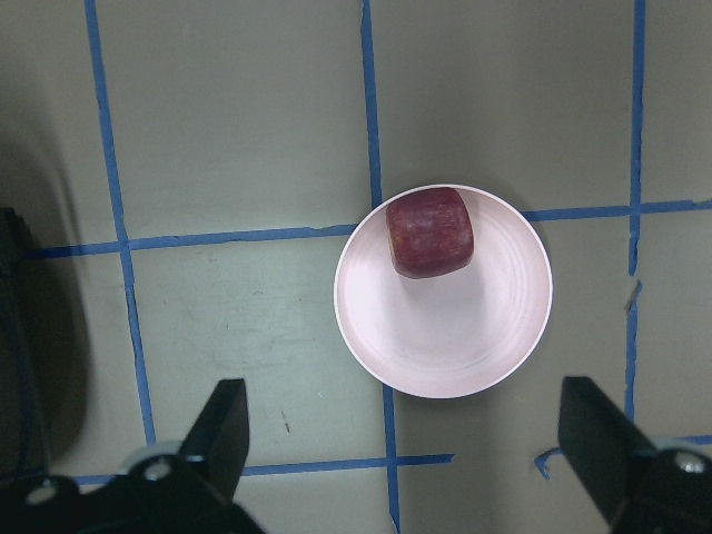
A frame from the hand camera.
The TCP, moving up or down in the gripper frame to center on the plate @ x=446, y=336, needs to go 9.9cm down.
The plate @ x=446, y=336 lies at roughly 49.8cm from the camera.
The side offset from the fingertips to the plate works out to 5.9cm right.
